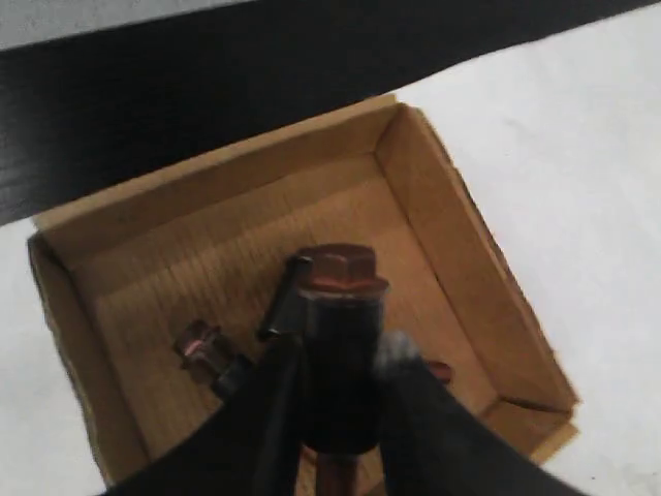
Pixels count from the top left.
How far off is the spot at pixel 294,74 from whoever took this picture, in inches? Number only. 9.9
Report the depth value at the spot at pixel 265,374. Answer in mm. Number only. 93
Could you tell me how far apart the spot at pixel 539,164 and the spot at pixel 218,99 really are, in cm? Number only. 17.5
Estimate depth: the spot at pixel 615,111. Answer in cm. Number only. 30.9
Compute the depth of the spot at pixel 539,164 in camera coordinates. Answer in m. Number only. 0.283
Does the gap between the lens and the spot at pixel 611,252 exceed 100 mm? yep
